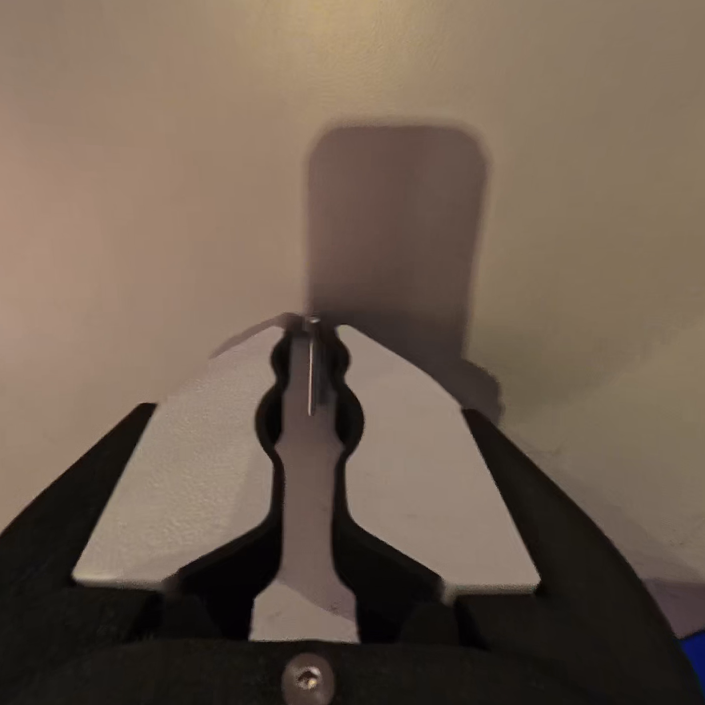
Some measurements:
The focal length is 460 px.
Say whether pixel (119, 43) sits closer to the lens than pixel (172, 239) does.
(a) Yes
(b) No
a
Let me know the depth of pixel (561, 232).
(a) 9 centimeters
(b) 19 centimeters
(c) 27 centimeters
(d) 13 centimeters
d
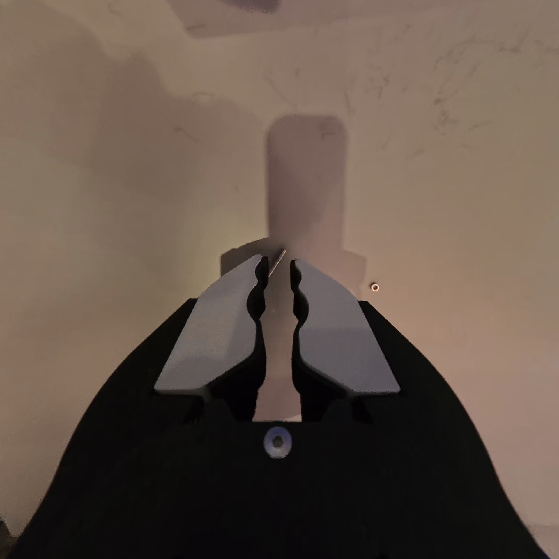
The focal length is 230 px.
Let me know the depth of pixel (387, 223).
(a) 26 centimeters
(b) 74 centimeters
(c) 15 centimeters
(d) 44 centimeters
c
